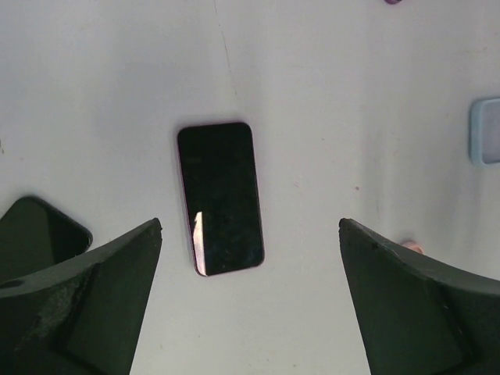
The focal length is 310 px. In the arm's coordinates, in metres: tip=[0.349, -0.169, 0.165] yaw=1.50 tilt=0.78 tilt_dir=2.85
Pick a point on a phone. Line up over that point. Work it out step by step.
Phone: at (216, 152)
Spot straight below the gripper: (217, 189)
Offset right in the picture ≈ -0.002 m
Offset up in the picture ≈ 0.036 m
Picture right, in the arm's axes = (cos(yaw), sin(yaw)) = (cos(1.50), sin(1.50)) = (0.071, 0.997)
Picture up, in the arm's axes = (-sin(yaw), cos(yaw)) = (-0.997, 0.071)
Move = offset right × picture right + offset up × picture up = -0.002 × (0.071, 0.997) + 0.036 × (-0.997, 0.071) = (-0.036, 0.001) m
New position = tip + move = (0.349, -0.169) + (-0.036, 0.001) = (0.313, -0.168) m
Distance to move = √((-0.036)² + 0.001²) = 0.036 m
Already lined up (within 0.02 m)? 0.036 ≥ 0.02, so no
